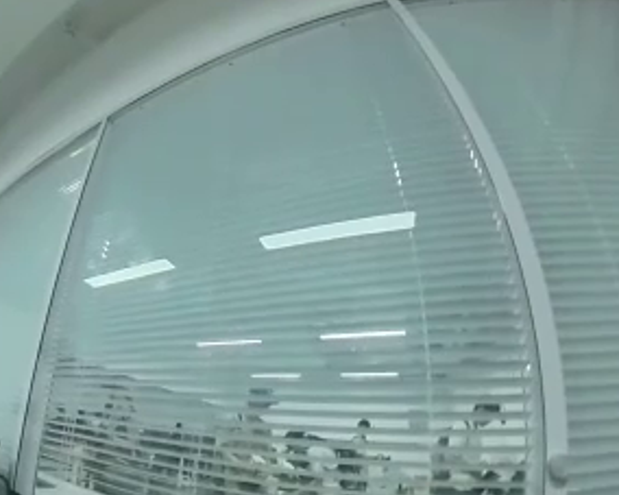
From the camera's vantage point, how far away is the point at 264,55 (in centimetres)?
101.3

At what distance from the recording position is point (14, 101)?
1949 mm

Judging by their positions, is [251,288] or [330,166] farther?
[330,166]

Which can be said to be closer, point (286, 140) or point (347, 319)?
point (347, 319)

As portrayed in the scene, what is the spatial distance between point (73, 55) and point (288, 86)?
201.7cm

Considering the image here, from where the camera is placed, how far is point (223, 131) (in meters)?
0.867

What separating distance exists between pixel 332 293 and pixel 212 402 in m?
0.271

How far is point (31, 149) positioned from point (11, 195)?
29.7cm

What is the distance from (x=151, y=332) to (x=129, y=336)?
0.063 m

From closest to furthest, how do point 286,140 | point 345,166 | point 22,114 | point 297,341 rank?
1. point 297,341
2. point 345,166
3. point 286,140
4. point 22,114

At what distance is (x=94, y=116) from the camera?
122.0 cm

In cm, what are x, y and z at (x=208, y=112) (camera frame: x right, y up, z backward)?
(-26.2, 39.8, -94.1)

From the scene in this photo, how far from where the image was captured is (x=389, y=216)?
1.987ft

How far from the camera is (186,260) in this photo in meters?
0.676

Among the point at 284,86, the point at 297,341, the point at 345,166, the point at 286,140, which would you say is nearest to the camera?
the point at 297,341

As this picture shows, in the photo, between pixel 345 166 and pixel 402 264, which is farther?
pixel 345 166

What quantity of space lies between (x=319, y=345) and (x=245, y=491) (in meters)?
0.257

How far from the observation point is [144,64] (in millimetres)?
1305

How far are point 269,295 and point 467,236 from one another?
1.094 ft

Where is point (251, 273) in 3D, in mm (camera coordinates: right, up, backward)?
(-103, -46, -615)

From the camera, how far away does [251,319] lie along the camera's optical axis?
563 millimetres

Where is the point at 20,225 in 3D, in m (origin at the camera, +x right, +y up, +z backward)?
(-1.139, 0.174, -1.043)

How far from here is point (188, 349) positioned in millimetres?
560
